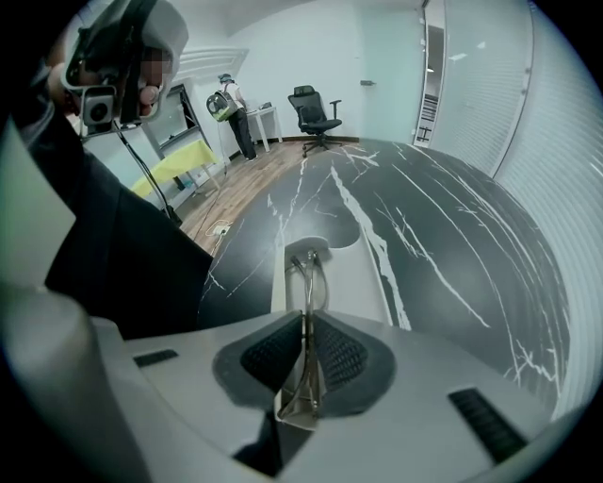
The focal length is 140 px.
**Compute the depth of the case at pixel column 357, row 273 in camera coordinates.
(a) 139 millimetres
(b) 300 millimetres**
a

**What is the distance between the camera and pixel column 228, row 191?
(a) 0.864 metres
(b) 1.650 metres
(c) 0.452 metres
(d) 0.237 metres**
b

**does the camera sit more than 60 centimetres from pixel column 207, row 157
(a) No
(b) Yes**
b

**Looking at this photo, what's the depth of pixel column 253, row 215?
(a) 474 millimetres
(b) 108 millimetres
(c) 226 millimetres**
c

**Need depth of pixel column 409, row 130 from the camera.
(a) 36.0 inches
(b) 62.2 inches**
b

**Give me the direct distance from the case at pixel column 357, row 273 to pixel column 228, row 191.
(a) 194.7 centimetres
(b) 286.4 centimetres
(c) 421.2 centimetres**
a

